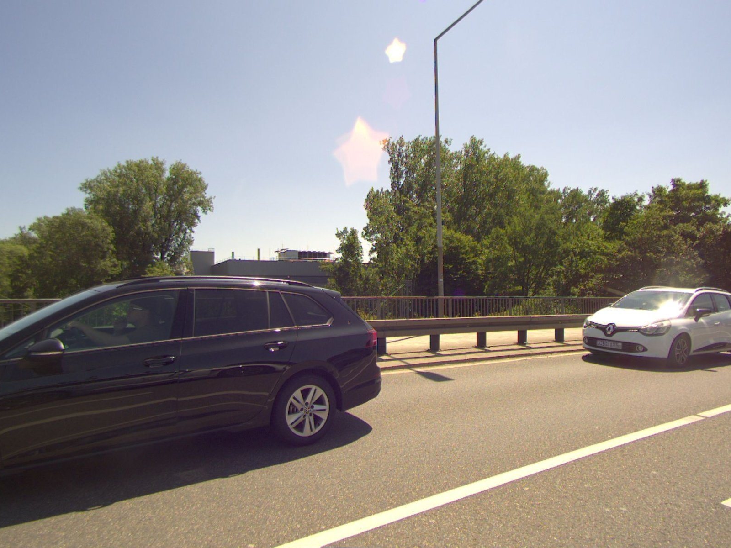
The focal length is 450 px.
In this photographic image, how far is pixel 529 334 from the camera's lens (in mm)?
11698

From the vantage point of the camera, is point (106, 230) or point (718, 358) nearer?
point (718, 358)

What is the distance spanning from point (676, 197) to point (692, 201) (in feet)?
2.95

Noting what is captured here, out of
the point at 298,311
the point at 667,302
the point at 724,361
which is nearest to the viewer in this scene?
the point at 298,311

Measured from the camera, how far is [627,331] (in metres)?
8.90

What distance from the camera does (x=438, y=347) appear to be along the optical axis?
918 cm

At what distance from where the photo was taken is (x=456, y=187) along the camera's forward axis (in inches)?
2466

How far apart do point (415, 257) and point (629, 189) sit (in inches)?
783

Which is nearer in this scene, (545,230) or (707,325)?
(707,325)

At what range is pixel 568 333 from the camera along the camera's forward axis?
12.0 m

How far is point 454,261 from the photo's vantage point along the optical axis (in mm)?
49817

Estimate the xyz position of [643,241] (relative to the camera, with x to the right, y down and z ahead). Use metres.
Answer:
(16.76, -1.86, 27.99)

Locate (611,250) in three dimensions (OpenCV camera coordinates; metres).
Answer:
(15.67, -1.44, 29.44)

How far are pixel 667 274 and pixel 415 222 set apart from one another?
23366mm

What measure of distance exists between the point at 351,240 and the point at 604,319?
35.3 metres

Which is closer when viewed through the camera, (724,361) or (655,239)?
(724,361)

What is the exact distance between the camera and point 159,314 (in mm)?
3930

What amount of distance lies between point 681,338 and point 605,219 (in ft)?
88.8

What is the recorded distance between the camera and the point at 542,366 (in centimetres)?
824

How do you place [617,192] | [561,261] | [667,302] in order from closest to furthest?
[667,302] → [617,192] → [561,261]

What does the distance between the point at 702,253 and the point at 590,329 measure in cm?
2386

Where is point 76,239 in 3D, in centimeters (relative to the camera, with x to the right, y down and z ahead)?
(-4765, -537, 7215)

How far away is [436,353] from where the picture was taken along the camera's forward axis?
8614 millimetres
